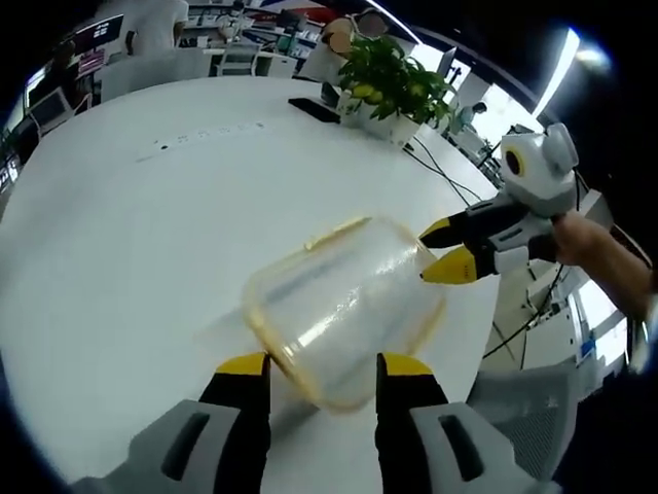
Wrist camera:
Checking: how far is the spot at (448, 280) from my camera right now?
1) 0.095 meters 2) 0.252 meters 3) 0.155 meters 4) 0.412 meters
3

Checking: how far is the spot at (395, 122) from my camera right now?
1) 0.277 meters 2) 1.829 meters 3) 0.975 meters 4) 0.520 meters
4

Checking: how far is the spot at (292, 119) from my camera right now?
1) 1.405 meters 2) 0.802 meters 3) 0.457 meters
3

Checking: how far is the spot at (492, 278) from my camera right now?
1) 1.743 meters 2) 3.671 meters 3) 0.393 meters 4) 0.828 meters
3

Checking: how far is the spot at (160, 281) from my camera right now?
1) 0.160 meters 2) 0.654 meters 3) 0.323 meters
1

